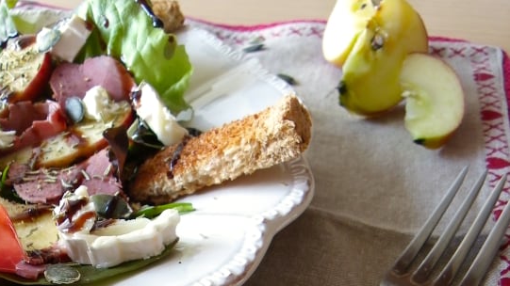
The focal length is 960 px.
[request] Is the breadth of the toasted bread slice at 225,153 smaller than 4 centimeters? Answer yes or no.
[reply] yes
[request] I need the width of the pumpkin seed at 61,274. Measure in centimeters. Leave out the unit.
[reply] 0.7
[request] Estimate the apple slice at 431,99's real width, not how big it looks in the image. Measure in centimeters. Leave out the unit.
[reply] 2.9
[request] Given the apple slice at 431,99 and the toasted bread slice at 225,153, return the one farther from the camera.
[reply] apple slice
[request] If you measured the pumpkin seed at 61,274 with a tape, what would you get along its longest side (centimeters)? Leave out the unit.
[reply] 1.3
